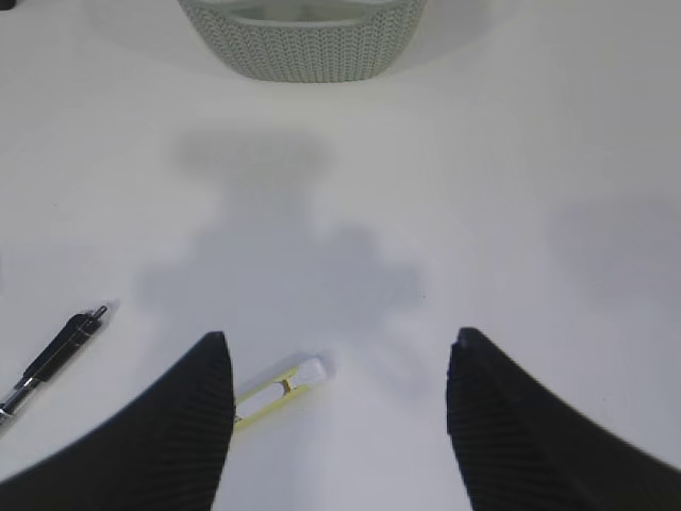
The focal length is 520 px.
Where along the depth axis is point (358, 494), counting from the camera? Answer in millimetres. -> 282 mm
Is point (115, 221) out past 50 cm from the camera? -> no
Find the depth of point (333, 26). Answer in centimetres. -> 27.5 cm
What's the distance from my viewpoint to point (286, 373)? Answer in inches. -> 11.4 in
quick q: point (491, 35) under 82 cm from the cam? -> yes
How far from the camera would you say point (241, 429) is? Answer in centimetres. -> 29.3 cm
